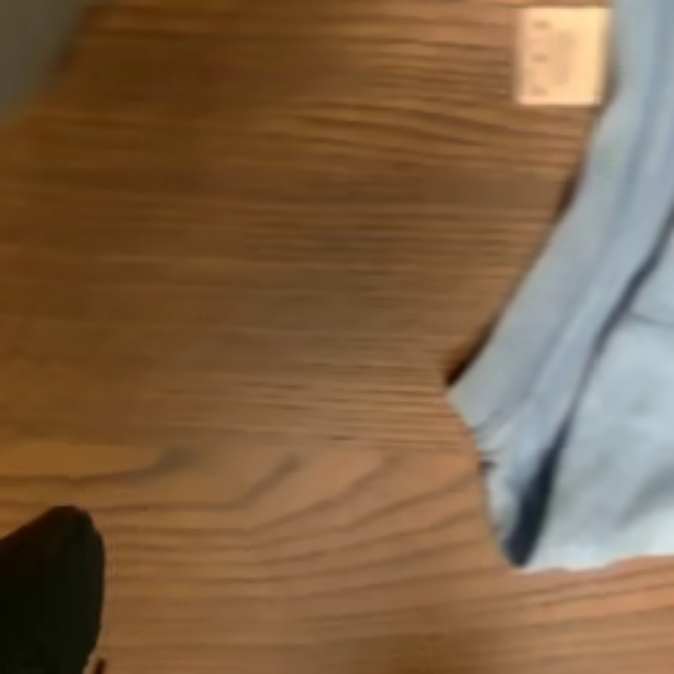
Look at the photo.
**Does the right side of the frame lie nearer to the white tag at 565,34 than the left side does?**
yes

**Laying a cloth over one half of the frame, left or right, which half leaves the white tag at 565,34 covered?**
right

